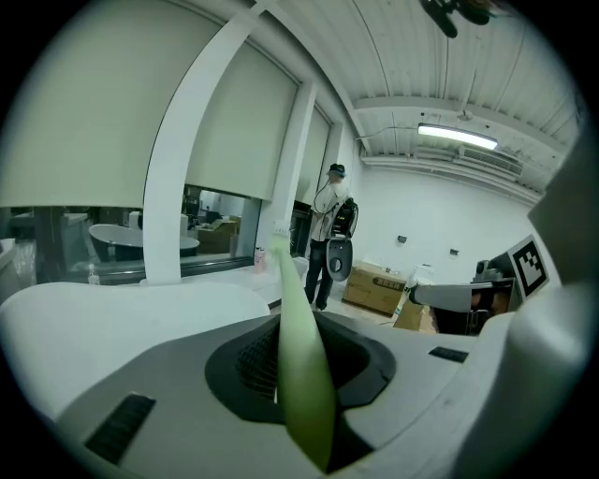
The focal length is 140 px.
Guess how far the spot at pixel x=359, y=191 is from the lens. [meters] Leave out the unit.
2.90

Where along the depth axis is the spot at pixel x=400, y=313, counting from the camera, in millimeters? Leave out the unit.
1176

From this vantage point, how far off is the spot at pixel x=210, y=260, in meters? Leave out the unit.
1.16

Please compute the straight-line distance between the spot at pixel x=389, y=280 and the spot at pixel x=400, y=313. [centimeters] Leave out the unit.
48

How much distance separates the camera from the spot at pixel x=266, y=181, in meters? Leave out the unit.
1.21

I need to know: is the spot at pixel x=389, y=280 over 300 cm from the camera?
nope

